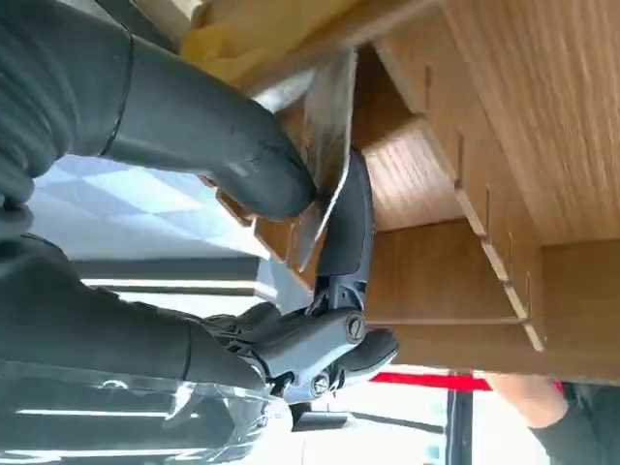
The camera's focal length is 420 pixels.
[INFO] pixel <590, 169>-to-pixel <119, 282> depth gap: 419 cm.
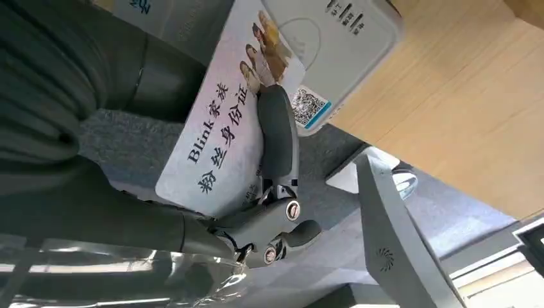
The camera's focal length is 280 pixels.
[INFO] the grey sensor seen at <333, 38>-to-pixel <366, 285> depth gap: 303 cm.
